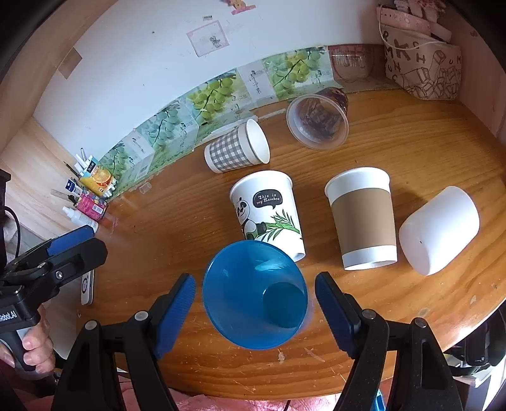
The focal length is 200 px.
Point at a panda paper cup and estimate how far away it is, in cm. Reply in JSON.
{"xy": [269, 212], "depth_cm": 17.8}
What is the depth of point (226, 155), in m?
0.27
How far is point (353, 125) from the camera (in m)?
0.27
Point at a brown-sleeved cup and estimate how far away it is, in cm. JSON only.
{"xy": [364, 218], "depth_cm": 14.5}
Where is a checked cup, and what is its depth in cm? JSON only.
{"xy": [237, 149], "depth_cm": 25.4}
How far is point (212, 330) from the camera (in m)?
0.20
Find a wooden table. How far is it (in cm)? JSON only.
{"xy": [411, 142], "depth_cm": 21.6}
